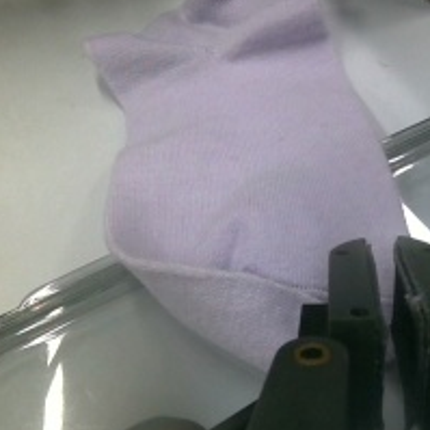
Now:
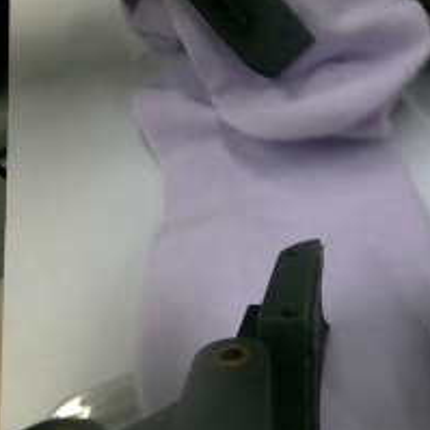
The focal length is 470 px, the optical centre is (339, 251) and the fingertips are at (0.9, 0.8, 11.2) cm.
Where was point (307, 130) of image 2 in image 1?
[251, 48]
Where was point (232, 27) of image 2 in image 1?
out of view
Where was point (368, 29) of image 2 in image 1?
out of view
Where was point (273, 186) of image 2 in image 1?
[224, 103]
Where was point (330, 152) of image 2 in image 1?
[276, 70]
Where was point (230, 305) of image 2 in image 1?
[190, 201]
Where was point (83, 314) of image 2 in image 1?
[54, 222]
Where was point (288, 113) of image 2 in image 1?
[229, 32]
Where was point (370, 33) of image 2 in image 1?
out of view
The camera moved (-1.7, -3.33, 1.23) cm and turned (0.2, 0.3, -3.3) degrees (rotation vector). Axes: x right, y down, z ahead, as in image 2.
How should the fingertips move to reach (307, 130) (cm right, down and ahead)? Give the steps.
In image 1: (251, 48)
Lens distortion: small
With the camera's turn undone = (251, 48) rotated by (-0.2, -0.3, 3.3) degrees = (260, 45)
Disparity in y = 45 - 130 = -85 px
Pixels from centre = 45 - 251 = -206 px
Depth = (focal length * move down - pixels from centre * move ahead) / disparity = (470 * (-3.33) - (-206) * 1.23) / (-85) = (-1565.1 - (-253.38)) / (-85) = -1311.72 / (-85) = 15.4 cm
Right of the camera = (x - centre x) * depth / focal length = (307 - 339) * 15.4 / 470 = -1.0 cm
Down from the camera = (y - centre y) * depth / focal length = (130 - 251) * 15.4 / 470 = -4.0 cm
Offset = (right, down, depth) - fingertips = (-1.0, -4.0, 15.4) - (0.9, 0.8, 11.2) = (-1.9, -4.8, 4.2) cm
Between the fingers? no
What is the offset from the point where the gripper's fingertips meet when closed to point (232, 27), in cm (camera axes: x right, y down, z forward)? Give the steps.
In image 1: out of view, so can't triangulate
Depth by eye ~ 14.7 cm
Right of the camera = (x - centre x) * depth / focal length = (232 - 339) * 14.7 / 470 = -3.3 cm
Down from the camera = (y - centre y) * depth / focal length = (27 - 251) * 14.7 / 470 = -7.0 cm
Offset = (right, down, depth) - fingertips = (-3.3, -7.0, 14.7) - (0.9, 0.8, 11.2) = (-4.2, -7.8, 3.5) cm
Between the fingers? no
